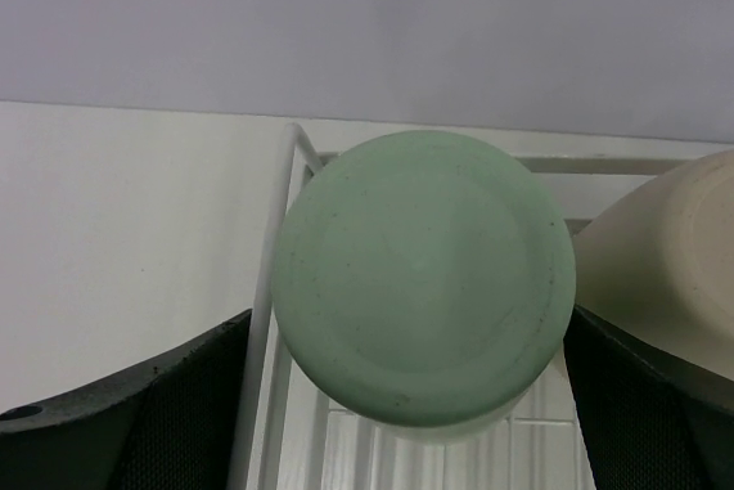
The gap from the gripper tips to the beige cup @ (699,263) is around 0.078 m.
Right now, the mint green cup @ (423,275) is 0.054 m from the gripper tips.
